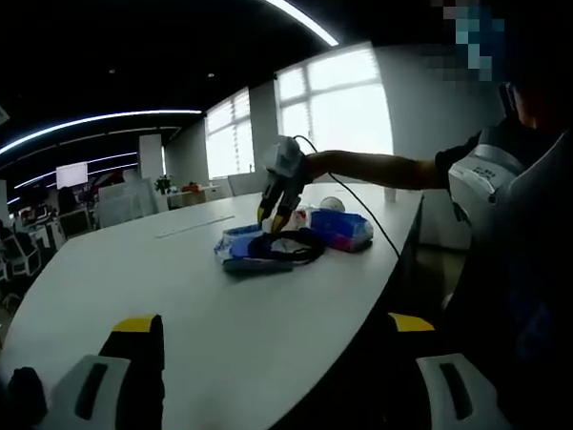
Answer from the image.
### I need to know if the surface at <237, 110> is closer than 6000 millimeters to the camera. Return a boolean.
True

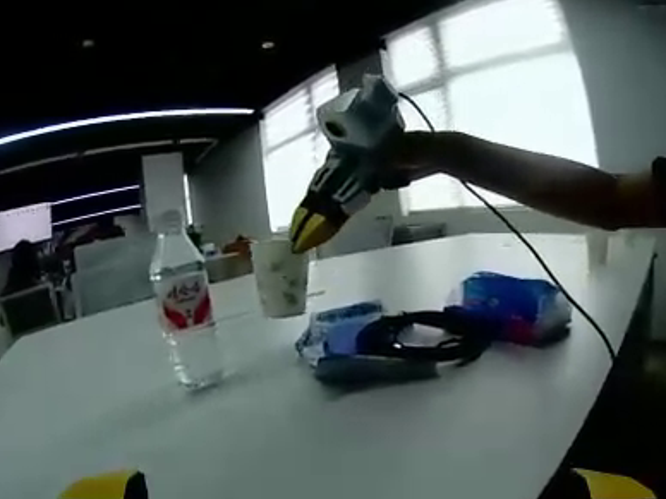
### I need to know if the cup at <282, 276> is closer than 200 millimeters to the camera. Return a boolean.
False

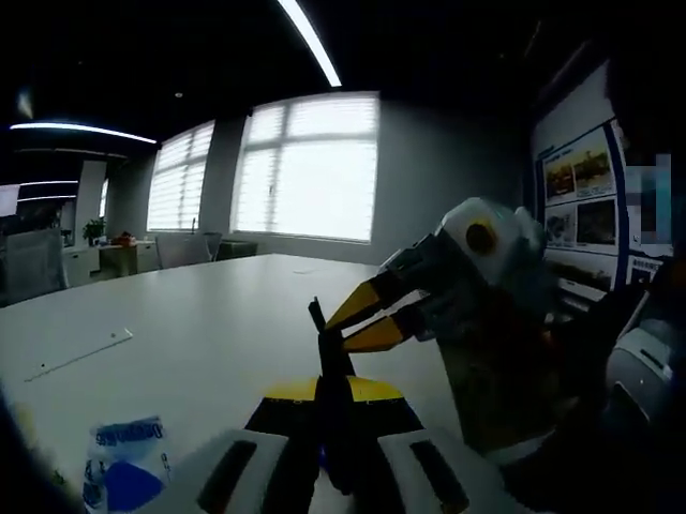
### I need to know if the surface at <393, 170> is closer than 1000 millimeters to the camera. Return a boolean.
False

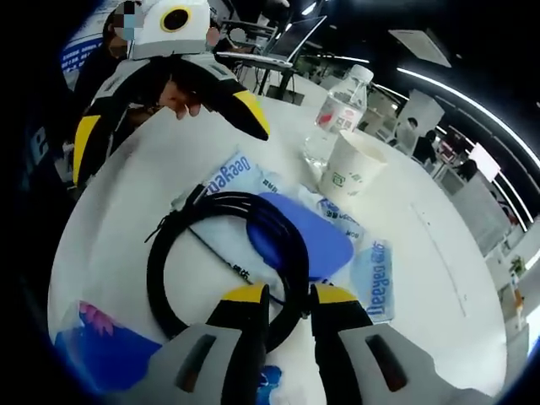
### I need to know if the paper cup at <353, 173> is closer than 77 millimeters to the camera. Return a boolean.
False

